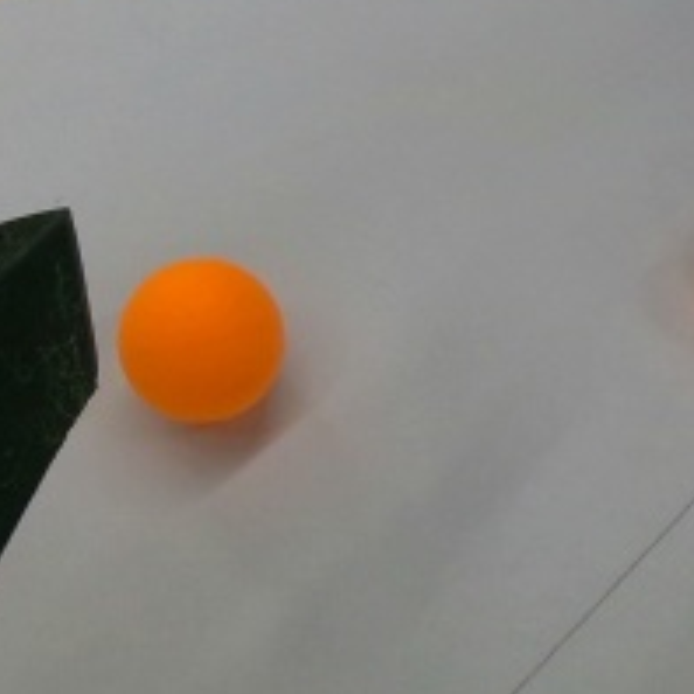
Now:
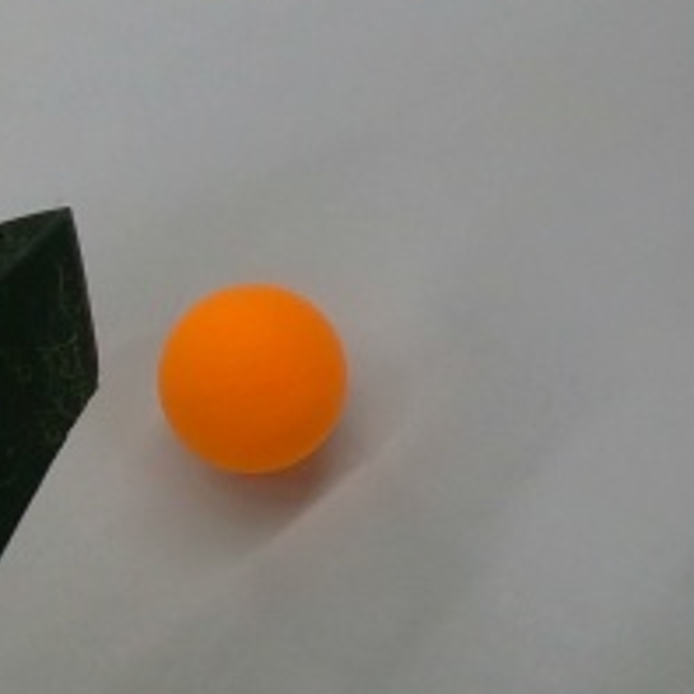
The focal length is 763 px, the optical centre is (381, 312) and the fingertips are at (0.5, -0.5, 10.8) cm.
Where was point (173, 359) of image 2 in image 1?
[130, 321]
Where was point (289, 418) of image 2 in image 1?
[232, 374]
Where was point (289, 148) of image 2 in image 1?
[247, 148]
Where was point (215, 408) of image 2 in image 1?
[165, 364]
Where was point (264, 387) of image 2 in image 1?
[207, 342]
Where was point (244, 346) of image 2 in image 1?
[191, 308]
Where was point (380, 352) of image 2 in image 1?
[326, 322]
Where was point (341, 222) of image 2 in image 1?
[292, 211]
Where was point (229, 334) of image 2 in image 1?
[178, 298]
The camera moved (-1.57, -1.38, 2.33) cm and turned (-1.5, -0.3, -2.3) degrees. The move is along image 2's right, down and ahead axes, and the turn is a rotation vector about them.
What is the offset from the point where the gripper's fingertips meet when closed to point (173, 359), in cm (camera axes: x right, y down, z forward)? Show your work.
In image 1: (130, 321)
Lens distortion: small
With the camera's turn undone = (130, 321) rotated by (1.5, 0.3, 2.3) degrees = (135, 291)
Disparity in y = 291 − 359 = -68 px
Pixels from centre = 291 − 312 = -21 px
Depth = (focal length × move down − pixels from centre × move ahead) ÷ disparity = (763 × (-1.38) − (-21) × 2.33) ÷ (-68) = (-1052.94 − (-48.93)) ÷ (-68) = -1004.01 ÷ (-68) = 14.8 cm
Right of the camera = (x − centre x) × depth ÷ focal length = (173 − 381) × 14.8 ÷ 763 = -4.0 cm
Down from the camera = (y − centre y) × depth ÷ focal length = (359 − 312) × 14.8 ÷ 763 = 0.9 cm
From the fingertips = (right, down, depth) − fingertips = (-4.0, 0.9, 14.8) − (0.5, -0.5, 10.8) = (-4.5, 1.4, 4.0) cm
Would the fingertips close on that exact spot? no
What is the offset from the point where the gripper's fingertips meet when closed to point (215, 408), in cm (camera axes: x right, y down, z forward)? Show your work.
In image 1: (165, 364)
Lens distortion: small
With the camera's turn undone = (165, 364) rotated by (1.5, 0.3, 2.3) degrees = (168, 335)
Disparity in y = 335 − 408 = -73 px
Pixels from centre = 335 − 312 = 23 px
Depth = (focal length × move down − pixels from centre × move ahead) ÷ disparity = (763 × (-1.38) − 23 × 2.33) ÷ (-73) = (-1052.94 − 53.59) ÷ (-73) = -1106.53 ÷ (-73) = 15.2 cm
Right of the camera = (x − centre x) × depth ÷ focal length = (215 − 381) × 15.2 ÷ 763 = -3.3 cm
Down from the camera = (y − centre y) × depth ÷ focal length = (408 − 312) × 15.2 ÷ 763 = 1.9 cm
From the fingertips = (right, down, depth) − fingertips = (-3.3, 1.9, 15.2) − (0.5, -0.5, 10.8) = (-3.8, 2.4, 4.4) cm
Would the fingertips close on that exact spot? no
